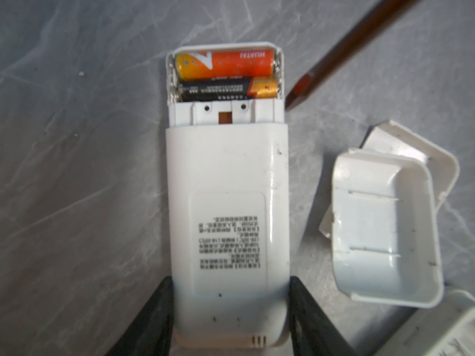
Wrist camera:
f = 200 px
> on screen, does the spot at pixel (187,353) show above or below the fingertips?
below
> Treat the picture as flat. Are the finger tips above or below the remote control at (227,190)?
below
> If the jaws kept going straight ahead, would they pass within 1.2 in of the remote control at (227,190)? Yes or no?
no
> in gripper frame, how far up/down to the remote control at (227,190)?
1.8 in up
